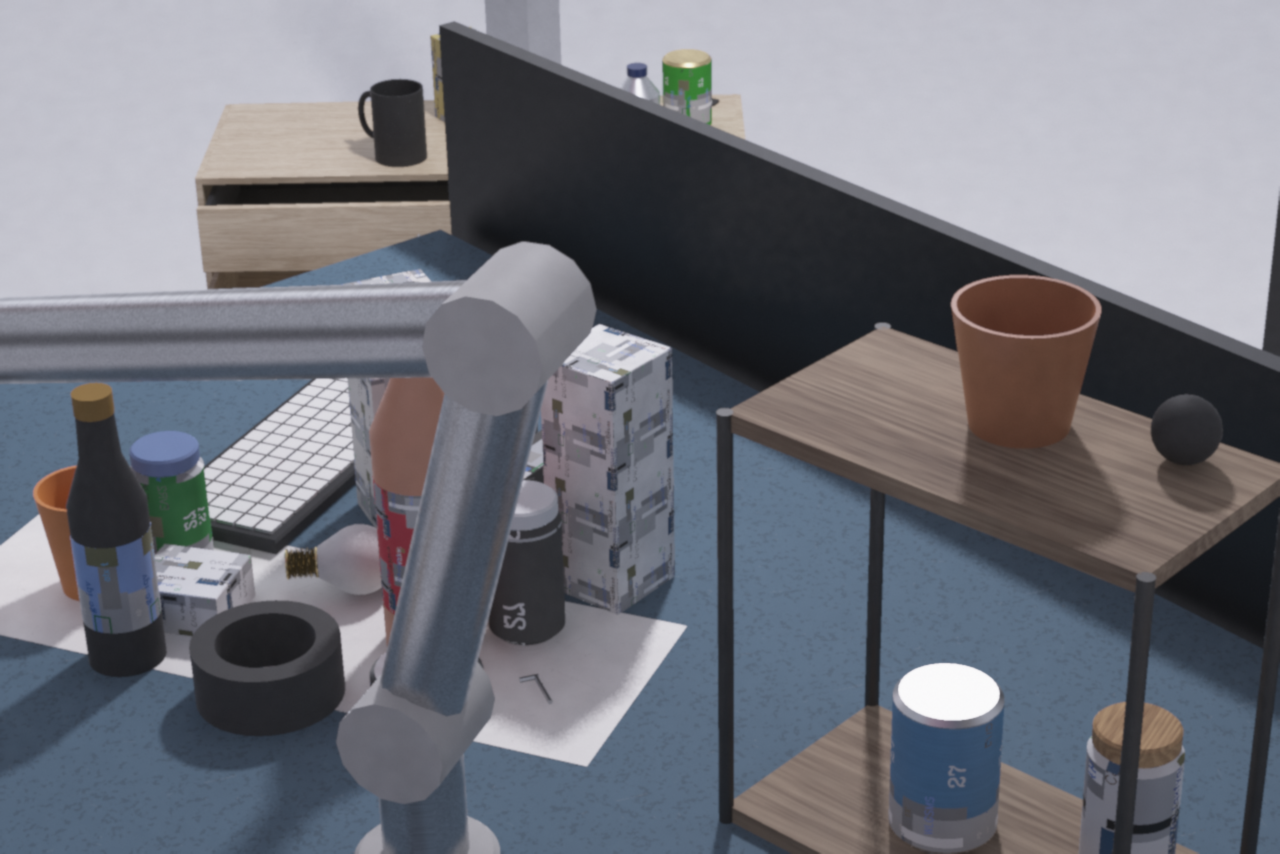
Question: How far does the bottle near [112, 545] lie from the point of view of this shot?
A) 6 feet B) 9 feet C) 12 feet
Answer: A

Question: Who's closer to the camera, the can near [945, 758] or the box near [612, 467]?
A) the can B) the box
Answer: A

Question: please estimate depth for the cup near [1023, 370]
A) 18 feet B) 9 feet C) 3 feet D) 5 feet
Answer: D

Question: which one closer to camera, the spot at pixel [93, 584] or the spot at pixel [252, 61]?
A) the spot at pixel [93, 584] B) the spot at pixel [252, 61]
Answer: A

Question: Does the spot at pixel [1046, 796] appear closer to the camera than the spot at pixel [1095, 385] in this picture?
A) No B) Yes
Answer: B

